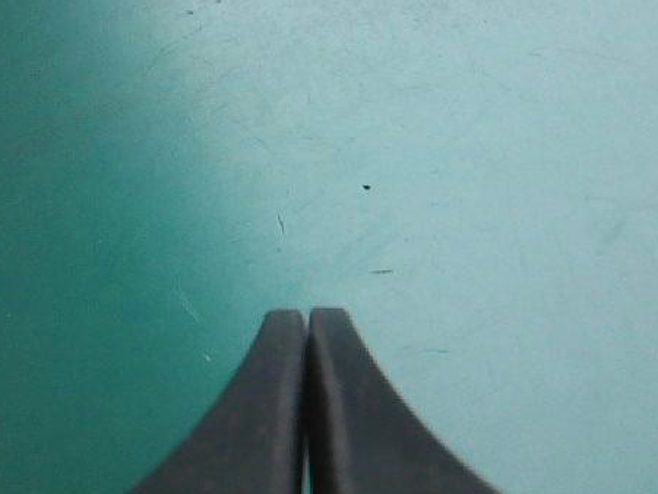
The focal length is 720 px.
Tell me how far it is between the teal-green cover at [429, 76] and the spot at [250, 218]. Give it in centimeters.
11.2 cm

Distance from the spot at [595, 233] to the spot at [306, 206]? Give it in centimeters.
12.5 cm

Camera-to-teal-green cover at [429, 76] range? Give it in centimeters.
34.9 cm

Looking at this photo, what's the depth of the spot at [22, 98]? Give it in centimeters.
36.0 cm

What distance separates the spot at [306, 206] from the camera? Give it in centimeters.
32.7 cm

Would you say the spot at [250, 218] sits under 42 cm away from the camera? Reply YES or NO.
YES

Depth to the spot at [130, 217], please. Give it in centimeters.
33.1 cm

